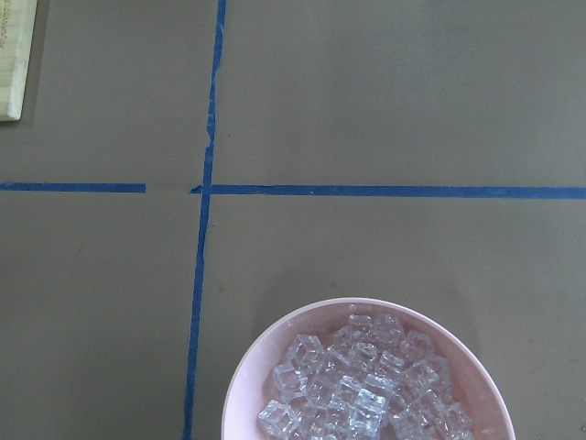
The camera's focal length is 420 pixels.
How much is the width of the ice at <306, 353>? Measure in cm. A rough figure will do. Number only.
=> 3
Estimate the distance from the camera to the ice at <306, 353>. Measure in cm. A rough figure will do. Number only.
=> 36
